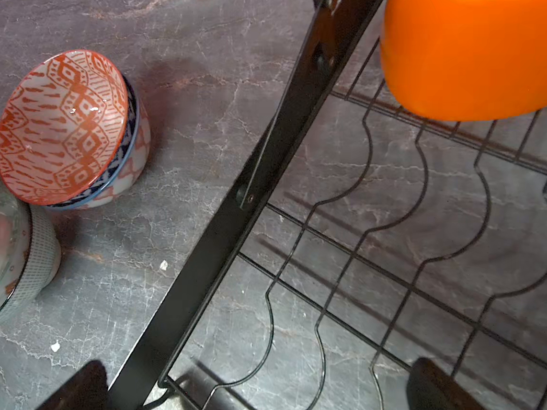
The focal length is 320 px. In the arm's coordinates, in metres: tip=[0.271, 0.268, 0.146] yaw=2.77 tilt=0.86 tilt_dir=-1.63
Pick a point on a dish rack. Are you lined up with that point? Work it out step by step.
Dish rack: pixel (247, 195)
Where the gripper would land, going straight down: (318, 345)
Error right in the picture ≈ -0.025 m
Error up in the picture ≈ 0.080 m
Picture right, in the arm's axes = (cos(yaw), sin(yaw)) = (cos(2.77), sin(2.77)) = (-0.932, 0.363)
Picture up, in the arm's axes = (-sin(yaw), cos(yaw)) = (-0.363, -0.932)
Move = error right · picture right + error up · picture up = -0.025 · (-0.932, 0.363) + 0.080 · (-0.363, -0.932) = (-0.006, -0.084) m
Goal = tip + move = (0.271, 0.268) + (-0.006, -0.084) = (0.265, 0.184) m
Distance to move = √((-0.006)² + (-0.084)²) = 0.084 m
Lined up (within 0.02 m)? 0.084 ≥ 0.02, so no
